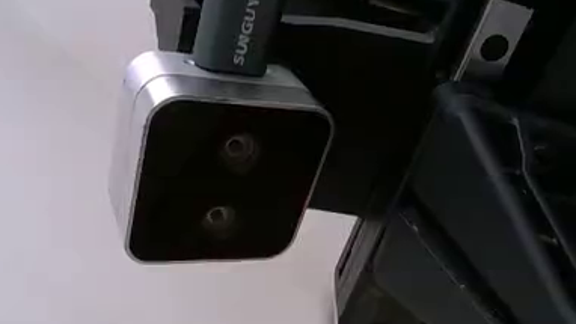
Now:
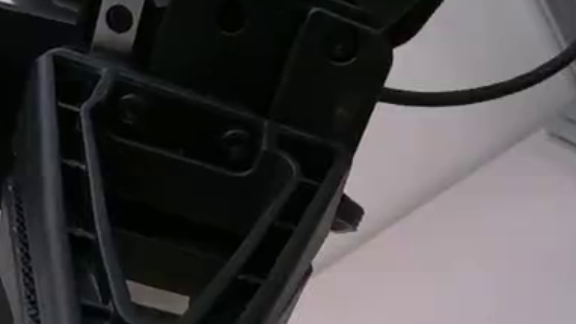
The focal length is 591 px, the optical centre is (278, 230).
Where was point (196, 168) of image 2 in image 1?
moved
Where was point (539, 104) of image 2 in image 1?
out of view
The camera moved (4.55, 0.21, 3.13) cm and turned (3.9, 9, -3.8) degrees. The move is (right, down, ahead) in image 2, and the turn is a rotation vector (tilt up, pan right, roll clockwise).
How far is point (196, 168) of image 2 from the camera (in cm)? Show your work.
In image 1: it moved, so can't triangulate
Depth by eye ≈ 11.5 cm
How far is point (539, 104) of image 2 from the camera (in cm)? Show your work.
In image 1: out of view, so can't triangulate
Depth by eye ≈ 93.9 cm
